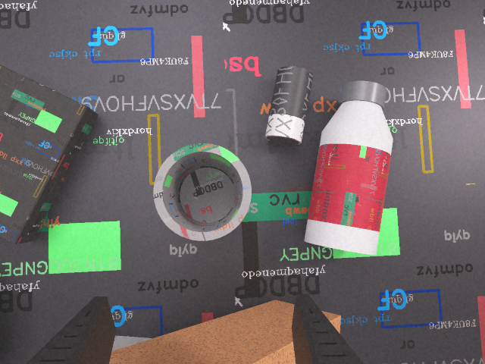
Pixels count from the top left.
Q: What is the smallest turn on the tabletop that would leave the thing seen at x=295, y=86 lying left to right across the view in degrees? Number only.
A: 79
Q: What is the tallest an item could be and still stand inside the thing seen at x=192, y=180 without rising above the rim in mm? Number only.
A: 60
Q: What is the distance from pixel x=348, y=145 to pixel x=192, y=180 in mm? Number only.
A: 111
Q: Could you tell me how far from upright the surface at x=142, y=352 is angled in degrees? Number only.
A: 0
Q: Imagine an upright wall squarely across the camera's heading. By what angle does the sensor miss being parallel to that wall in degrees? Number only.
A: 85
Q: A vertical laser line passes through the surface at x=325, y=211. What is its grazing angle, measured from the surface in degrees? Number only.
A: 42
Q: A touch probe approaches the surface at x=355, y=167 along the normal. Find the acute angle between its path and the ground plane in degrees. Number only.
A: 78
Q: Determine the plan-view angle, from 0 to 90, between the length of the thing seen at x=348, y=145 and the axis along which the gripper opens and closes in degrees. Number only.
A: 80
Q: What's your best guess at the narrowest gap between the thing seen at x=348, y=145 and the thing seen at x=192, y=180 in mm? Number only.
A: 44
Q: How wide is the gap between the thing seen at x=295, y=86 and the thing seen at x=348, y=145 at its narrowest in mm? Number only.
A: 13
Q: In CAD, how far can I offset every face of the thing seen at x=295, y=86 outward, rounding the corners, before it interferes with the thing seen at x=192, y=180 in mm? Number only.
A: 32
